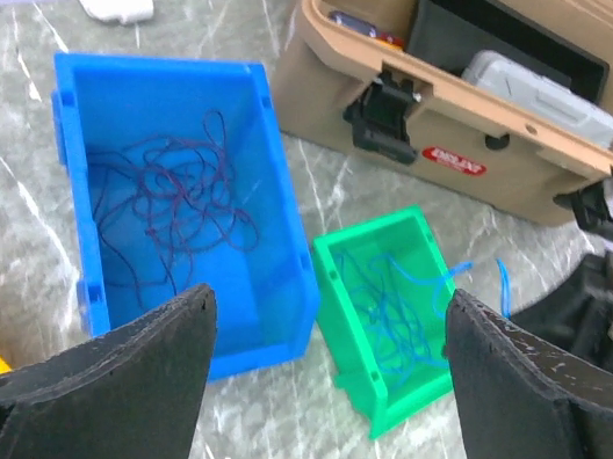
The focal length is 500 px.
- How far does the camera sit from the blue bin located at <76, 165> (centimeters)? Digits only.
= 33.9
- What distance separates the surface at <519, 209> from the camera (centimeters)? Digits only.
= 60.4
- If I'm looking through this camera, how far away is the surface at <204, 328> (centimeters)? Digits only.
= 13.9
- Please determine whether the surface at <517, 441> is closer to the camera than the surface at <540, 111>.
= yes
